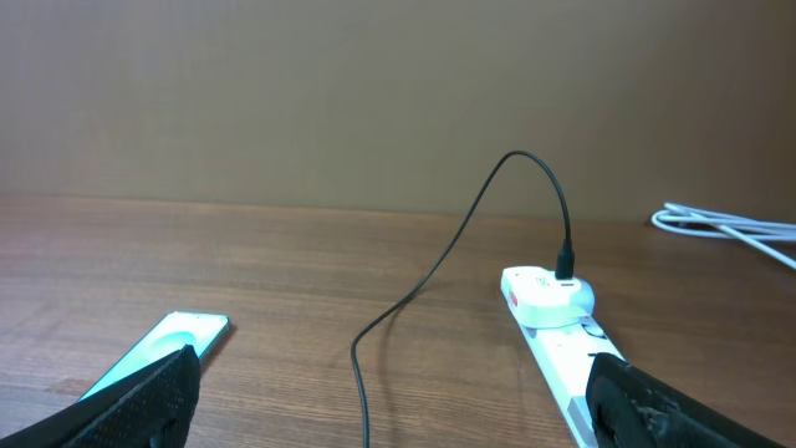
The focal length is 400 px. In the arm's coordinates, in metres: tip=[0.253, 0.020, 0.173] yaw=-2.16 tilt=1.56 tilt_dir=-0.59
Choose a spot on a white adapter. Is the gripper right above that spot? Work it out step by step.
White adapter: pixel (551, 303)
Where the gripper would land: below the picture
Offset right in the picture ≈ 0.135 m
Offset up in the picture ≈ 0.212 m
Picture right, in the arm's axes = (cos(yaw), sin(yaw)) = (cos(-2.16), sin(-2.16)) = (-0.556, -0.831)
Picture up, in the arm's axes = (-sin(yaw), cos(yaw)) = (0.831, -0.556)
Move = offset right · picture right + offset up · picture up = 0.135 · (-0.556, -0.831) + 0.212 · (0.831, -0.556) = (0.101, -0.230) m
New position = tip + move = (0.253, 0.020) + (0.101, -0.230) = (0.354, -0.210) m
Length of the move = √(0.101² + (-0.230)²) = 0.251 m
Lined up (within 0.02 m)? 0.251 ≥ 0.02, so no
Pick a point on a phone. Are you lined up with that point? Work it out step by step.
Phone: pixel (194, 329)
Where the gripper would land: below the picture
Offset right in the picture ≈ -0.187 m
Offset up in the picture ≈ 0.225 m
Picture right, in the arm's axes = (cos(yaw), sin(yaw)) = (cos(-2.16), sin(-2.16)) = (-0.556, -0.831)
Picture up, in the arm's axes = (-sin(yaw), cos(yaw)) = (0.831, -0.556)
Move = offset right · picture right + offset up · picture up = -0.187 · (-0.556, -0.831) + 0.225 · (0.831, -0.556) = (0.291, 0.030) m
New position = tip + move = (0.253, 0.020) + (0.291, 0.030) = (0.544, 0.050) m
Length of the move = √(0.291² + 0.030²) = 0.293 m
Lined up (within 0.02 m)? 0.293 ≥ 0.02, so no
